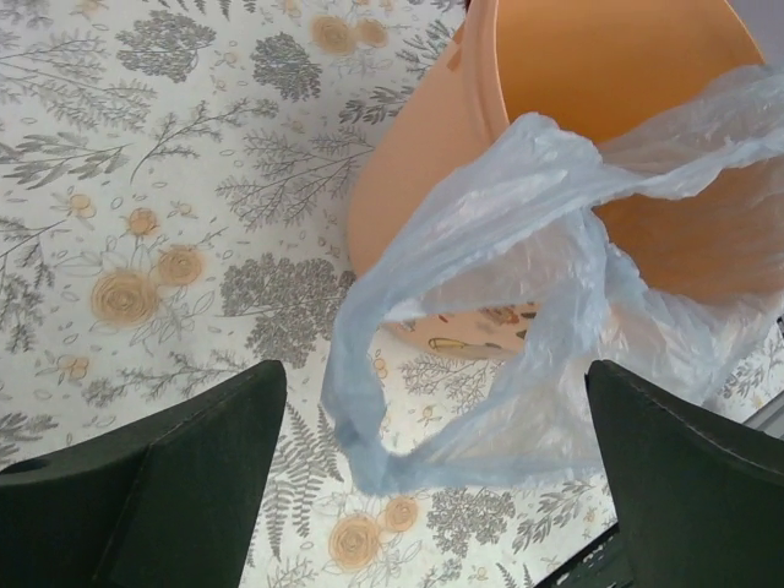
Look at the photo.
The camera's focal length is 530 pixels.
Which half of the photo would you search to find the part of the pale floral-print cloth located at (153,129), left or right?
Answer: left
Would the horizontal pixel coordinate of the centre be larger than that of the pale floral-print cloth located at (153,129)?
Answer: yes
